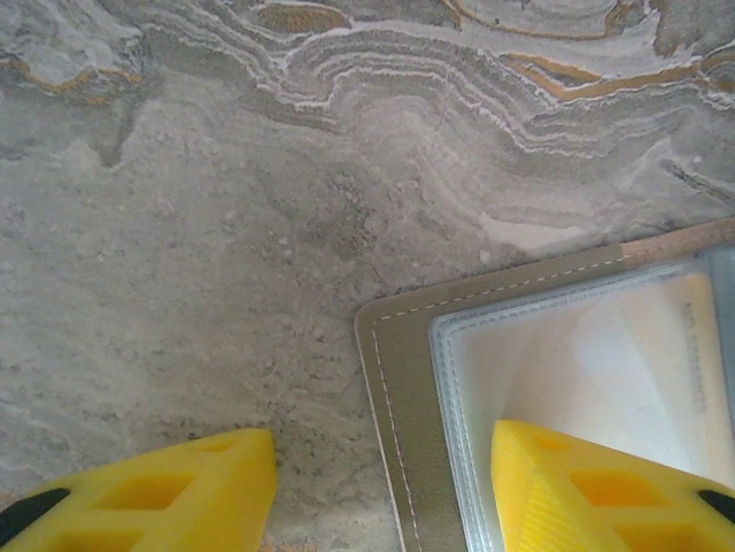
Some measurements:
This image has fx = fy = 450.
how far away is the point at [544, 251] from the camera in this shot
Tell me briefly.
Close to 96 mm.

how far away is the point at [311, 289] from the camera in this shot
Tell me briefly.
Close to 89 mm.

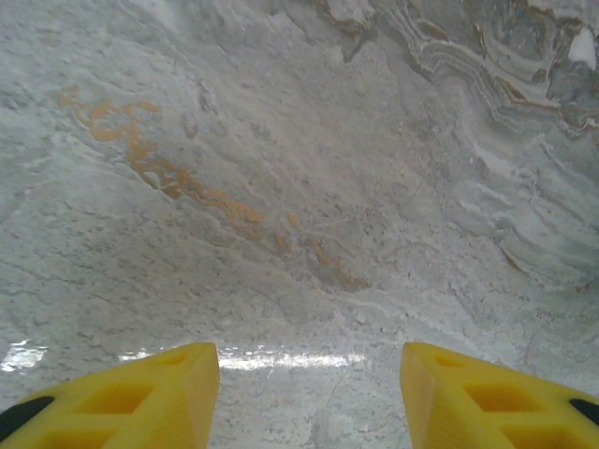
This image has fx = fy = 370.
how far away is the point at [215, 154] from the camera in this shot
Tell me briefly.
Close to 124 mm.

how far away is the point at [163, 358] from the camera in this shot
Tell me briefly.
Close to 80 mm.

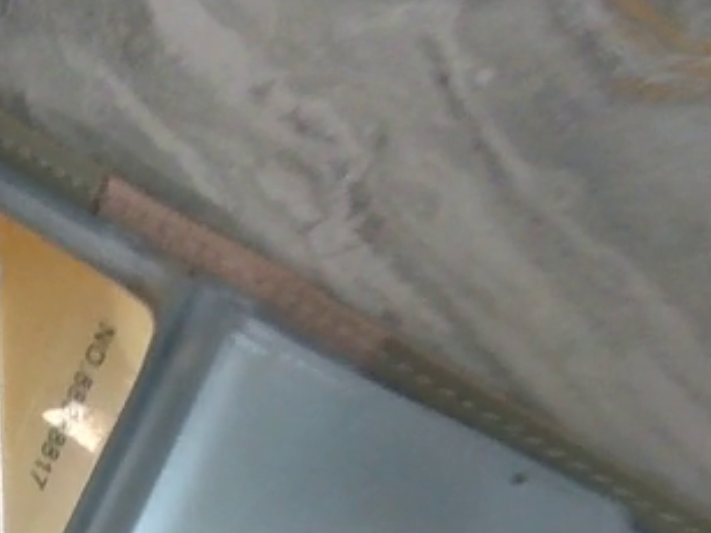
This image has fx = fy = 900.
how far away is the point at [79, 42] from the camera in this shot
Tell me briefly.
Close to 125 mm.

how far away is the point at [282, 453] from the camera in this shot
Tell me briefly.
Close to 118 mm.

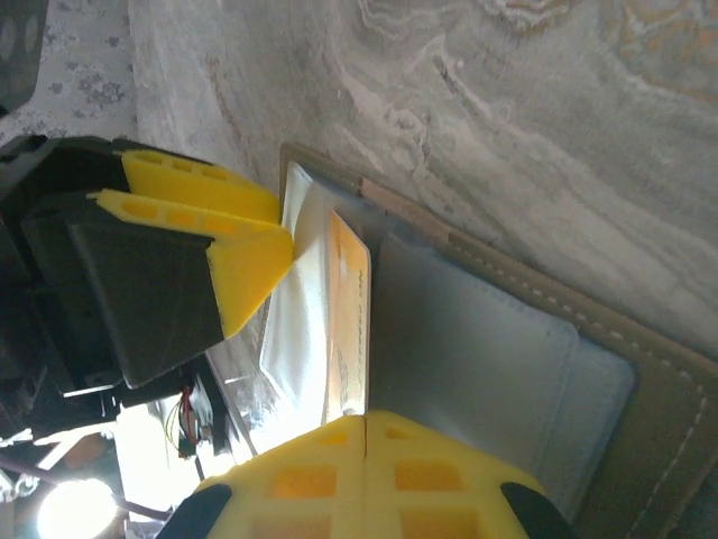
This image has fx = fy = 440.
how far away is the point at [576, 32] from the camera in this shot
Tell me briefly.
Close to 74 mm.

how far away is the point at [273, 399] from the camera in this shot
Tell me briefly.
Close to 239 mm.

